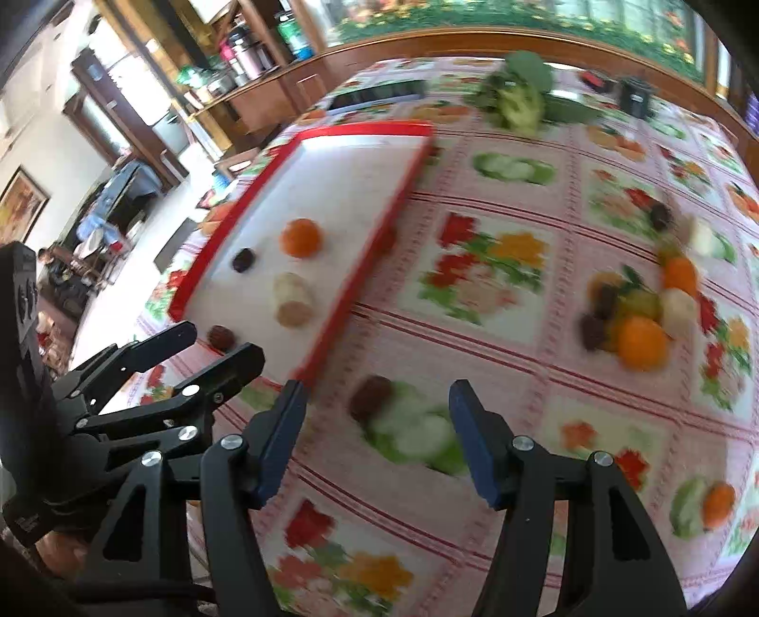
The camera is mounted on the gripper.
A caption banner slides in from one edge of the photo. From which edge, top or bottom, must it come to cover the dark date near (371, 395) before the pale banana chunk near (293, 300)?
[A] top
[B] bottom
B

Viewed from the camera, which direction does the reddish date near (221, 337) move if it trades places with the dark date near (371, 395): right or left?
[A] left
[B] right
B

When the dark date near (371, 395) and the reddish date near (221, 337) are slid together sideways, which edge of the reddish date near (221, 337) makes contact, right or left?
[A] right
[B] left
A

